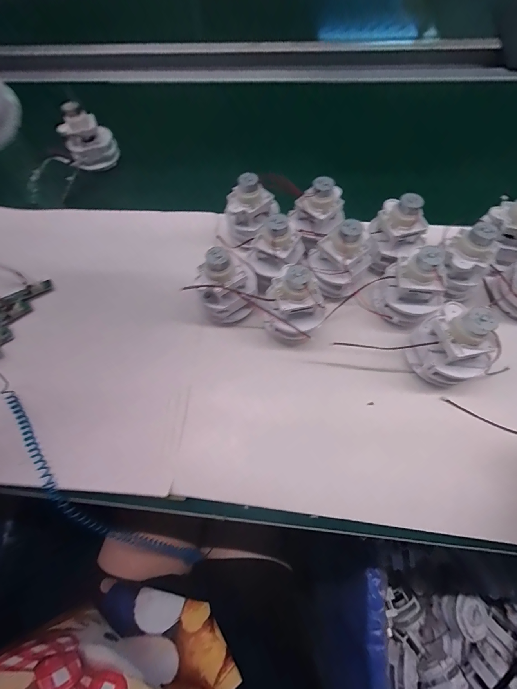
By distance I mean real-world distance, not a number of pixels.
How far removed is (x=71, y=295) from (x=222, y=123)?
0.63m

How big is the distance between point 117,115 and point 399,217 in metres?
0.54

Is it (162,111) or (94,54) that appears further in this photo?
(94,54)

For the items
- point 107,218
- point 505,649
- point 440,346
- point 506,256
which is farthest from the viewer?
point 505,649

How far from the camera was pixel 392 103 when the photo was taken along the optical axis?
2.274 feet

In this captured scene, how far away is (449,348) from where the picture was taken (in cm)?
27.1

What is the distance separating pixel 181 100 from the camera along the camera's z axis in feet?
2.07

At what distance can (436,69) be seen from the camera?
2.185 feet

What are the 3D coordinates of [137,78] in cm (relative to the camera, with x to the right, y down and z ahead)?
(-26.5, -58.3, 63.2)

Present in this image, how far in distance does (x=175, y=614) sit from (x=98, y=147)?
2.187 ft

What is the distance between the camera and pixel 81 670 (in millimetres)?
200

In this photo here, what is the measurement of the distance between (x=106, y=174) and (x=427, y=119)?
78.1cm

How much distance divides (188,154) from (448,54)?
662 mm

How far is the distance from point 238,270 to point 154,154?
602 mm

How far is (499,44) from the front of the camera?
660 millimetres

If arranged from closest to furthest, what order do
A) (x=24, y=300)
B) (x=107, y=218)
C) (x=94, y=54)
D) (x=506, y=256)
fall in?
(x=506, y=256) → (x=24, y=300) → (x=107, y=218) → (x=94, y=54)

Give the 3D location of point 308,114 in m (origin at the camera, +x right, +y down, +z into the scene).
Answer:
(0.120, -0.554, 0.695)

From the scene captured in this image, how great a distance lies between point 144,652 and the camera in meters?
0.29

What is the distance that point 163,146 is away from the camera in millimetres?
712

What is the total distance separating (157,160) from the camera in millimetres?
734

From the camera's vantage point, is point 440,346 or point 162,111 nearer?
point 440,346

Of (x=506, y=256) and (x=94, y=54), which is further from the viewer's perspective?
(x=94, y=54)

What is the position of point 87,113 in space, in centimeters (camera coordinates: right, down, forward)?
(-27.5, -37.1, 46.4)
